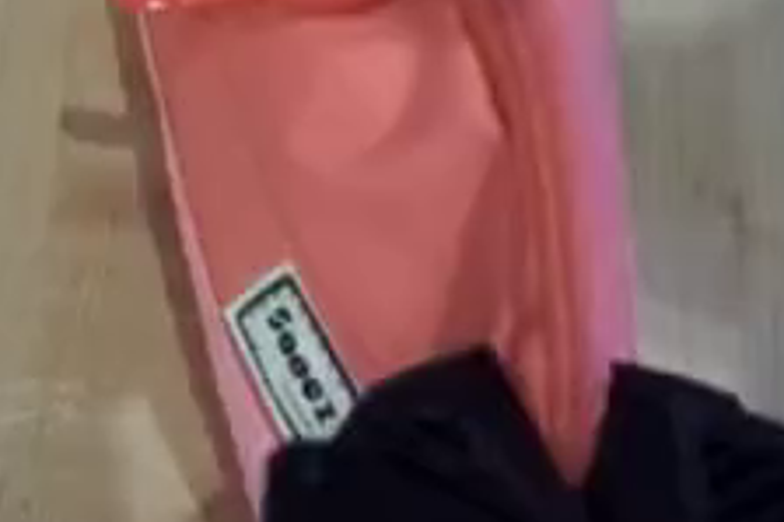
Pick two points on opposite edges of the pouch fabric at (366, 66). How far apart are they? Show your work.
Physical size ≈ 8.3 cm
Edge pixels: (148, 82), (615, 48)
Size in the image = √((615 - 148)² + (82 - 48)²) = 468 px
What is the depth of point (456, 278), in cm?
20.5
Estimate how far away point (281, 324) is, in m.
0.221
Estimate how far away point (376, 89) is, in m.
0.214
